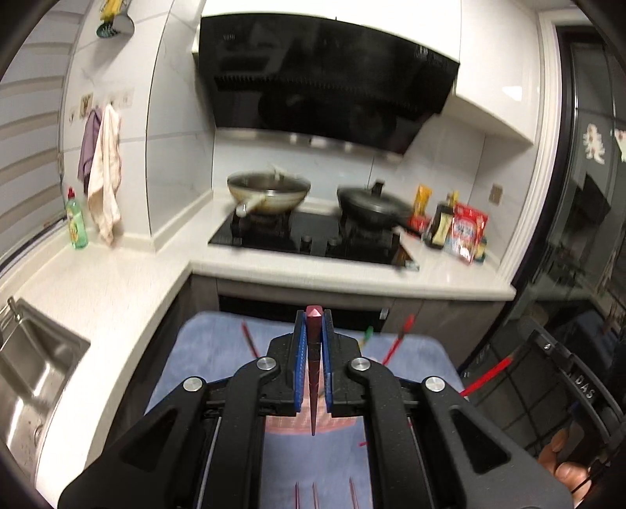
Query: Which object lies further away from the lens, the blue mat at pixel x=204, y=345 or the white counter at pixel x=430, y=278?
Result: The white counter.
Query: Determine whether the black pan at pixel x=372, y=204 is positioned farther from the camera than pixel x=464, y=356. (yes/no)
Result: No.
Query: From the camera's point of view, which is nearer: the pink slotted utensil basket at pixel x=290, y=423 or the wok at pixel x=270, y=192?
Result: The pink slotted utensil basket.
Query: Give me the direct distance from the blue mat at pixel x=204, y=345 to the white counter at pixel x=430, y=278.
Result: 75.4 cm.
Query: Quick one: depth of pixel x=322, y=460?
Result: 30.3 cm.
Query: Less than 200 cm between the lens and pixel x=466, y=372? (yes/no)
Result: Yes.
